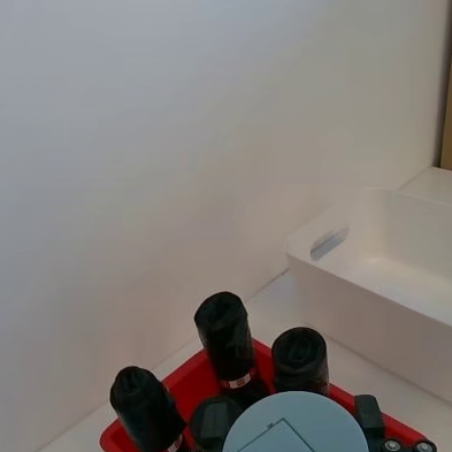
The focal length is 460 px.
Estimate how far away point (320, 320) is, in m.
0.55
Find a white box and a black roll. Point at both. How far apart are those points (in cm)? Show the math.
White box: pixel (405, 273), depth ≈ 63.6 cm
Black roll: pixel (298, 350), depth ≈ 33.5 cm
Offset across the image ≈ 17.5 cm
Depth offset = 63.6 - 33.5 = 30.1 cm
Straight-line distance = √(offset across the image² + depth offset²) = √(17.5² + 30.1²) = 34.8 cm
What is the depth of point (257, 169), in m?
0.56
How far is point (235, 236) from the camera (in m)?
0.58
